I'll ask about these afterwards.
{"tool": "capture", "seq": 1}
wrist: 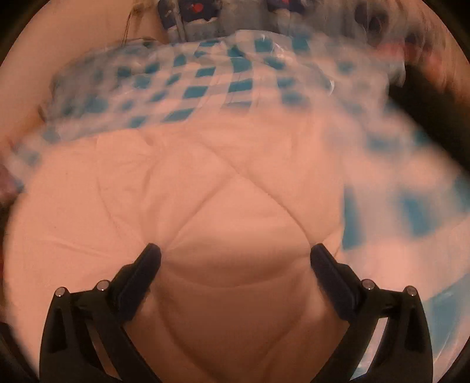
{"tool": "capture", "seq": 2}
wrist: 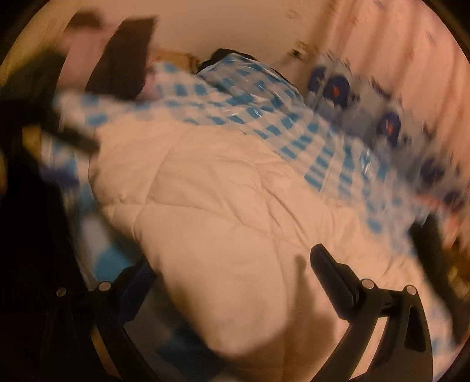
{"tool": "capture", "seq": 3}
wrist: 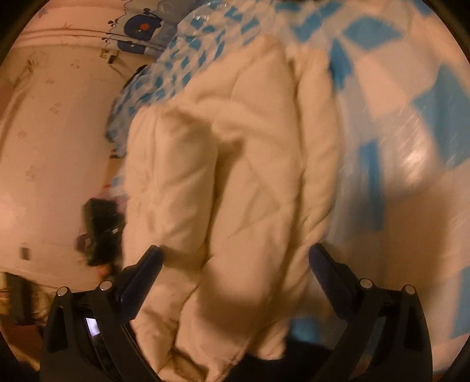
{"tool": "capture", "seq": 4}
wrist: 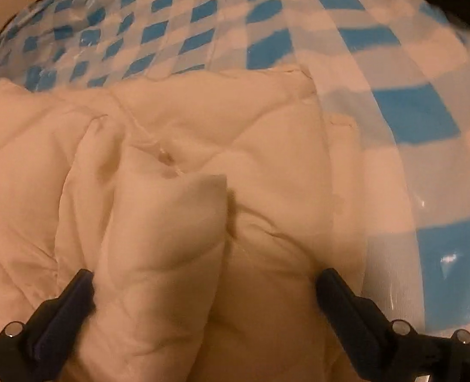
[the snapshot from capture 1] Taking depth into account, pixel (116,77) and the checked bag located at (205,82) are 14.8 inches apart.
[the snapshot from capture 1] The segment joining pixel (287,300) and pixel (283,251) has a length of 1.3 inches.
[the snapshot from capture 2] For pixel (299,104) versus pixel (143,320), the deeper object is pixel (299,104).
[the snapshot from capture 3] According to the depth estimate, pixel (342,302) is 2.6 inches from the camera.
